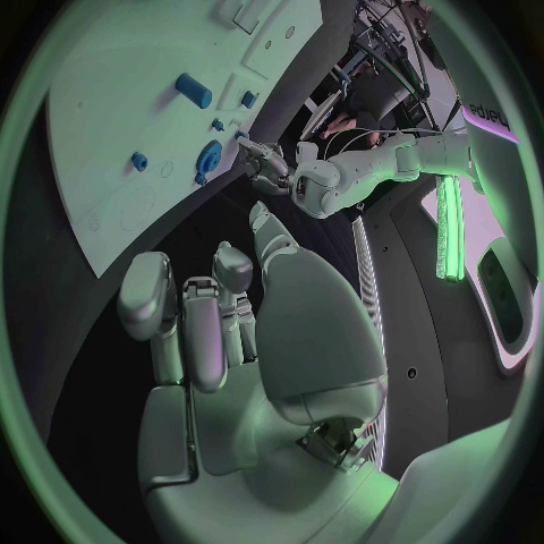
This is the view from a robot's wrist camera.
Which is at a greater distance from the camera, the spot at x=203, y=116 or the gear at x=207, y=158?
the gear at x=207, y=158
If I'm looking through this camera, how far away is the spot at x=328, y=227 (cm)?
185.4 cm
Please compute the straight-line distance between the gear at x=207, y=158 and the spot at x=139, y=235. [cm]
16.7 cm
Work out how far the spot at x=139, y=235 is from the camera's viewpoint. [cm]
20.9 cm
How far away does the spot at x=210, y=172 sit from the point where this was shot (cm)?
31.3 cm
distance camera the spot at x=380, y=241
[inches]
73.4 in
